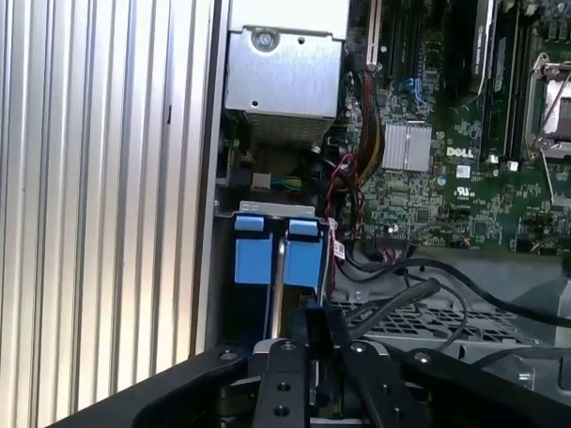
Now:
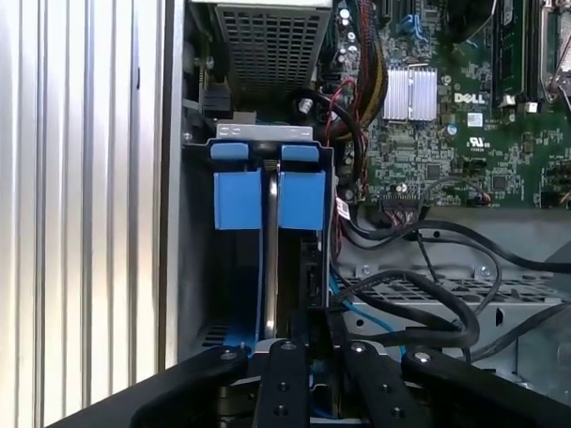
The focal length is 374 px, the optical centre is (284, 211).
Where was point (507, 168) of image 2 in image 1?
[488, 216]
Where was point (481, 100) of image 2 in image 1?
[470, 155]
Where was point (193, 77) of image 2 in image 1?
[223, 155]
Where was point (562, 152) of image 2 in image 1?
[538, 204]
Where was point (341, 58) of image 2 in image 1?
[348, 113]
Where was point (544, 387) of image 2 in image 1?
hidden
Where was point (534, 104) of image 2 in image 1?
[515, 163]
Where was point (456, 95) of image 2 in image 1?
[449, 149]
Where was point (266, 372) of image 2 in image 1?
on the gripper
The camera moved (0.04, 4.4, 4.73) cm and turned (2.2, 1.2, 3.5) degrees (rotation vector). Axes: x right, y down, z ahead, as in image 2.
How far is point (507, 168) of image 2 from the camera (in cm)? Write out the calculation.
Match in image 1: (488, 216)
Lens distortion: small
With the camera's turn undone = (488, 216) rotated by (-2.2, -1.2, -3.5) degrees = (478, 218)
Shift in y = 218 - 168 = 50 px
Pixels from centre = 218 - 211 = 7 px
Depth = (focal length * move down - pixels from centre * move ahead) / shift = (374 * 4.4 - 7 * 4.73) / 50 = (1645.6 - 33.11) / 50 = 1612.49 / 50 = 32.2 cm
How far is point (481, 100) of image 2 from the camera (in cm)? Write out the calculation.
Match in image 1: (470, 155)
Lens distortion: small
With the camera's turn undone = (470, 155) rotated by (-2.2, -1.2, -3.5) degrees = (456, 159)
Shift in y = 159 - 100 = 59 px
Pixels from centre = 159 - 211 = -52 px
Depth = (focal length * move down - pixels from centre * move ahead) / shift = (374 * 4.4 - (-52) * 4.73) / 59 = (1645.6 - (-245.96)) / 59 = 1891.56 / 59 = 32.1 cm
